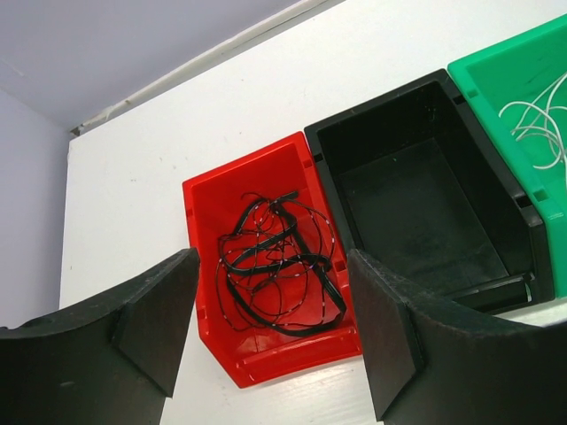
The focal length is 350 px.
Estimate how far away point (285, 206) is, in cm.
34.2
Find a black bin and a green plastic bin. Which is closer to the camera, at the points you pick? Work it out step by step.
Black bin: at (423, 195), depth ≈ 30.6 cm
Green plastic bin: at (515, 70), depth ≈ 26.6 cm
Depths: 26.6 < 30.6
Answer: green plastic bin
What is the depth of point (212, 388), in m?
0.314
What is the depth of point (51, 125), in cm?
53.9
